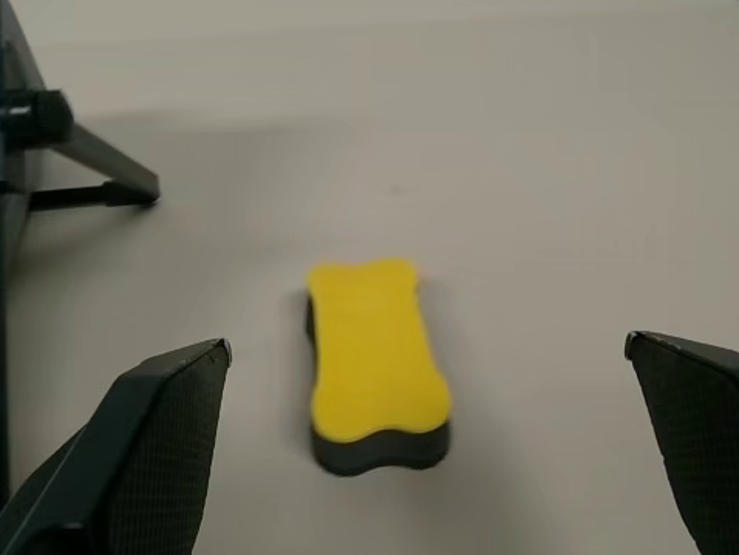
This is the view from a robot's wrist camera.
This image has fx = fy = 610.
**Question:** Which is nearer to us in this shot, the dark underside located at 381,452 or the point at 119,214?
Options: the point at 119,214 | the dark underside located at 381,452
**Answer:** the dark underside located at 381,452

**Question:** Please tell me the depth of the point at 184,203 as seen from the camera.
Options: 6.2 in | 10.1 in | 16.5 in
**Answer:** 10.1 in

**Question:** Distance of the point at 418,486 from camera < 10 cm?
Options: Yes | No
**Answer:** No

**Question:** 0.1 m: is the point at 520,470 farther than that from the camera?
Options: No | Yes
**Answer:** Yes

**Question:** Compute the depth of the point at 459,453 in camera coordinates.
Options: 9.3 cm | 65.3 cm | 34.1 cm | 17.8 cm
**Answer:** 17.8 cm

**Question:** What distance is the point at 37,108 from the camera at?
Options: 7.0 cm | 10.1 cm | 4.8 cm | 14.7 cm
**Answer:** 14.7 cm

